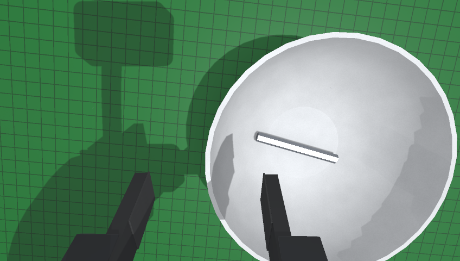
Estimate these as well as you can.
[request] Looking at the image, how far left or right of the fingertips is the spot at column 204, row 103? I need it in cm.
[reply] Left: 1.0 cm.
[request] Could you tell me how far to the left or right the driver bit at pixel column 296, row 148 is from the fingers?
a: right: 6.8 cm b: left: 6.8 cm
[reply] a
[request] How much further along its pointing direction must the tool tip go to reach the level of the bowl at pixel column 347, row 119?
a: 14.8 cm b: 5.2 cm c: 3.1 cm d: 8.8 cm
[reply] d
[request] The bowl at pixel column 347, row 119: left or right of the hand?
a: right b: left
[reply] a
